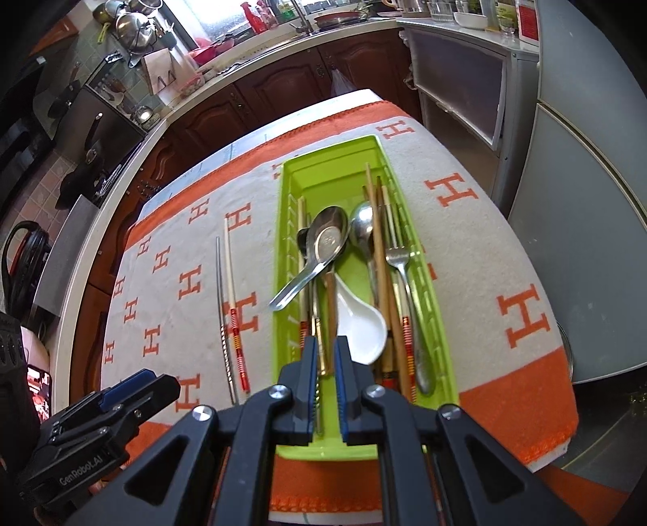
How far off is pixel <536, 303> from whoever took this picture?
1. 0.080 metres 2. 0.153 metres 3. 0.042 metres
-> 2
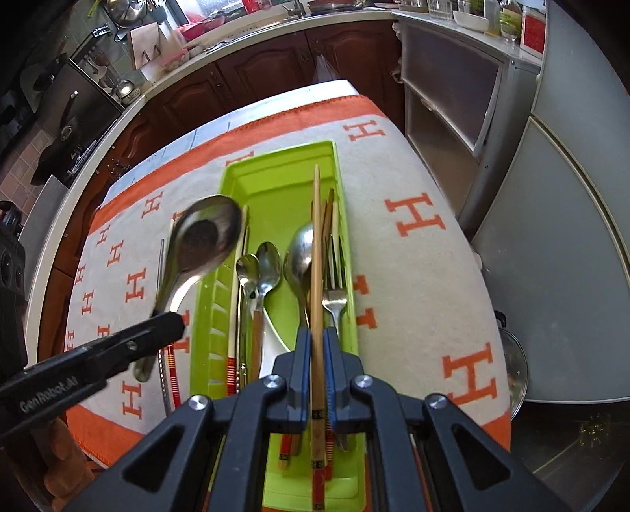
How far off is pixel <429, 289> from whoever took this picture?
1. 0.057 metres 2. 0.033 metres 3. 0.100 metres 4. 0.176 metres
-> 4
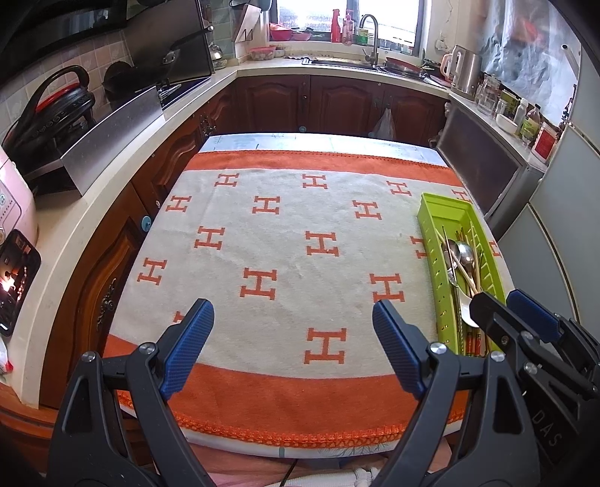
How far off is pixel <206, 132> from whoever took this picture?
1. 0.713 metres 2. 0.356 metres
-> 1
